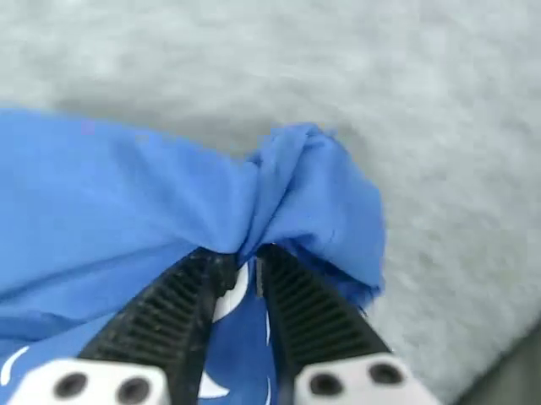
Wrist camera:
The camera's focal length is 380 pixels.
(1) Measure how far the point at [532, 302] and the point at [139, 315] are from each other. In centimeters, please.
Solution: Somewhere around 16.3 cm.
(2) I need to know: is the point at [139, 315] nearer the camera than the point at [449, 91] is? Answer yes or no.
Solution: Yes
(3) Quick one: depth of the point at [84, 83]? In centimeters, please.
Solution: 13.7 cm from the camera.
